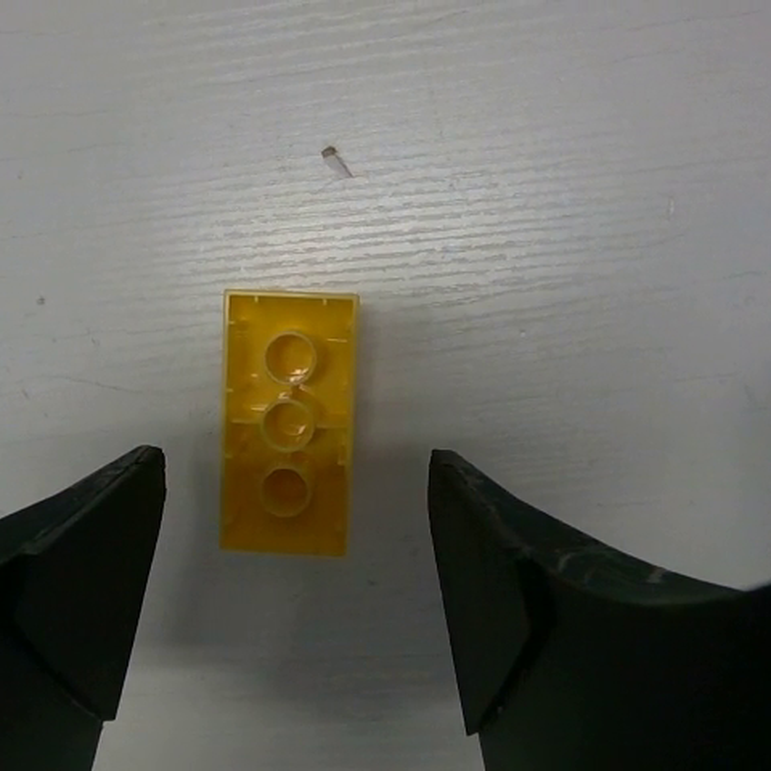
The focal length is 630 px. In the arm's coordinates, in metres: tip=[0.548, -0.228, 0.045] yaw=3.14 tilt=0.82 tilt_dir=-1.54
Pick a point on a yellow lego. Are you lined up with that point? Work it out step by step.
Yellow lego: at (289, 341)
Going straight down, the gripper lands at: (293, 460)
Error right in the image ≈ -0.001 m
Error up in the image ≈ 0.029 m
Image right, in the arm's axes = (cos(yaw), sin(yaw)) = (cos(3.14), sin(3.14)) = (-1.000, 0.002)
Image up, in the arm's axes = (-sin(yaw), cos(yaw)) = (-0.002, -1.000)
Move = error right · image right + error up · image up = -0.001 · (-1.000, 0.002) + 0.029 · (-0.002, -1.000) = (0.001, -0.029) m
New position = tip + move = (0.548, -0.228) + (0.001, -0.029) = (0.549, -0.257) m
Length of the move = √(0.001² + (-0.029)²) = 0.029 m
Lined up (within 0.02 m)? 0.029 ≥ 0.02, so no
